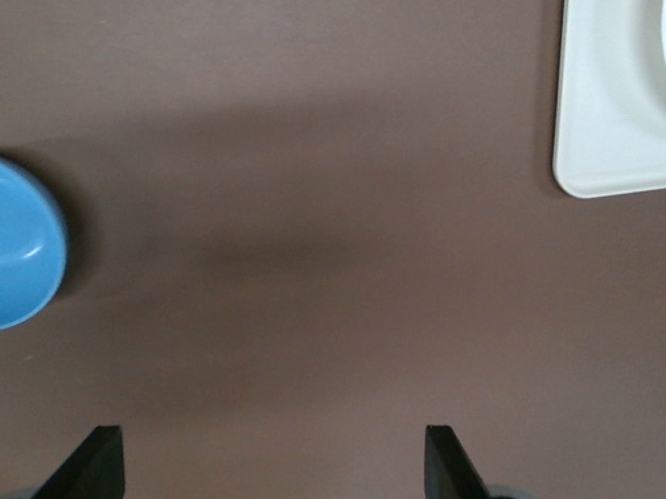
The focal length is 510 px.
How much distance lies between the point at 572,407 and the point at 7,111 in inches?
23.35

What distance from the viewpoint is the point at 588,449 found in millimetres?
575

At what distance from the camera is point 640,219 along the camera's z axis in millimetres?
485

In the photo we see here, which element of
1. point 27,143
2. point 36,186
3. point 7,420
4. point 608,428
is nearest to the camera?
point 36,186

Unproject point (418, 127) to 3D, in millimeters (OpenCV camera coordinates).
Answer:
(69, -100, 422)

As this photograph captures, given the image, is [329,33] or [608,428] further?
[608,428]

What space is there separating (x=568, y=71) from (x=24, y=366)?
53.0cm

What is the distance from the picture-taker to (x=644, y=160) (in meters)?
0.465

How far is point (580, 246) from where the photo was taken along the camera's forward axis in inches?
19.09

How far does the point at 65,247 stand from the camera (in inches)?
14.35

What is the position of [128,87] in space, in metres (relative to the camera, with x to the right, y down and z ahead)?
(-0.154, -0.122, 0.375)

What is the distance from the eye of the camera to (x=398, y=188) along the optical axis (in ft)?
1.434

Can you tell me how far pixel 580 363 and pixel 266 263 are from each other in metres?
0.339

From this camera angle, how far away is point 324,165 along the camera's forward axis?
420mm

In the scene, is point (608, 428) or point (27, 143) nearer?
point (27, 143)

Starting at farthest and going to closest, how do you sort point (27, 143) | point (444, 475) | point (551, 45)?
point (551, 45)
point (27, 143)
point (444, 475)

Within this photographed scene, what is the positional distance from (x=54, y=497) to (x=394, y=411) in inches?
17.20

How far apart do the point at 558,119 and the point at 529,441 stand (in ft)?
1.111

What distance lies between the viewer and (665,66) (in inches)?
17.22

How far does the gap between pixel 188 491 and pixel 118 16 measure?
44.3 cm

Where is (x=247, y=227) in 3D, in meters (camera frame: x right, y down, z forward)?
(-0.072, -0.018, 0.428)

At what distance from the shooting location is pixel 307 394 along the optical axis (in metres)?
0.495

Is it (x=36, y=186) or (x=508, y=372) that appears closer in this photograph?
(x=36, y=186)
